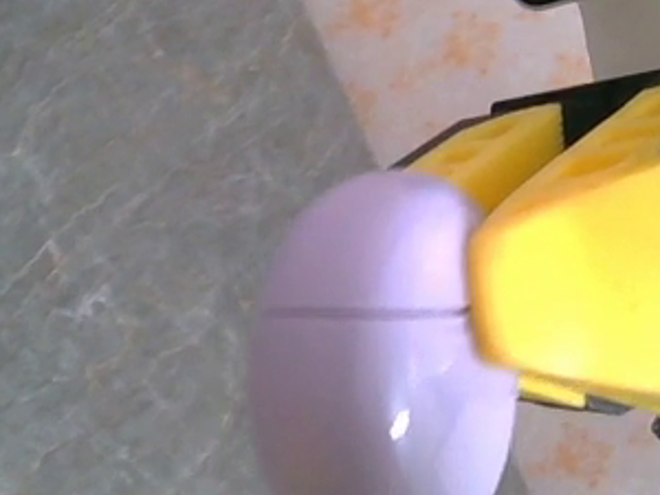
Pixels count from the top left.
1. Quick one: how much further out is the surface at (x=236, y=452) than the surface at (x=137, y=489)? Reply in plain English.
Looks like 61 mm.
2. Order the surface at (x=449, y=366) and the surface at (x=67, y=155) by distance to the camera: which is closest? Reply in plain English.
Going with the surface at (x=449, y=366).
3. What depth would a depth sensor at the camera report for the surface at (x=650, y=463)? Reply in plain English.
704 mm.
